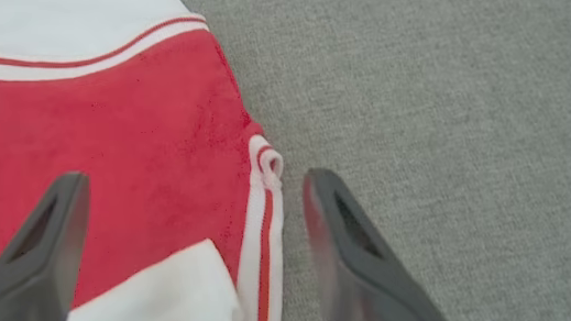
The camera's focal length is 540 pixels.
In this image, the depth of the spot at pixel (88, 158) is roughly 196 millimetres.
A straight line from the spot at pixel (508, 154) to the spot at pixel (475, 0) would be 76 millimetres long.
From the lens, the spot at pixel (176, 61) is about 212 millimetres away.
